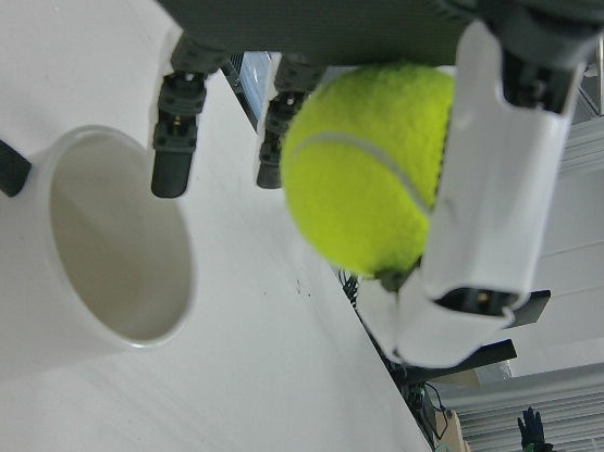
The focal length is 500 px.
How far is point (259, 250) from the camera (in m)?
0.550
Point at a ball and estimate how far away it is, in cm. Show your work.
Position in the image: (360, 176)
Opposite edges: (343, 268), (376, 66)
Size in pixels = sqrt((376 - 343)^2 + (268 - 66)^2) = 205 px
Physical size ≈ 4.8 cm
Depth = focal length * physical size / size in pixels = 500 * 4.8 / 205 = 11.7 cm
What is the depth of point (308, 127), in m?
0.117
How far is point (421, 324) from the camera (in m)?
0.092
